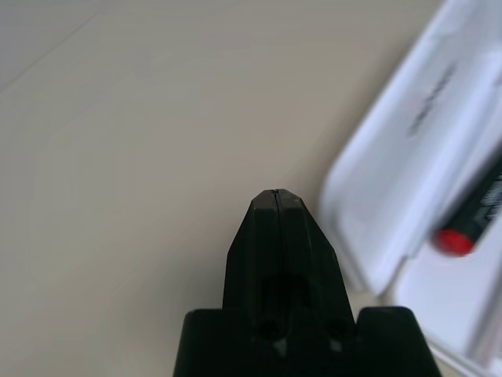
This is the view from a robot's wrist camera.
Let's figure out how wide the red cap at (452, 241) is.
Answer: 1.1 cm.
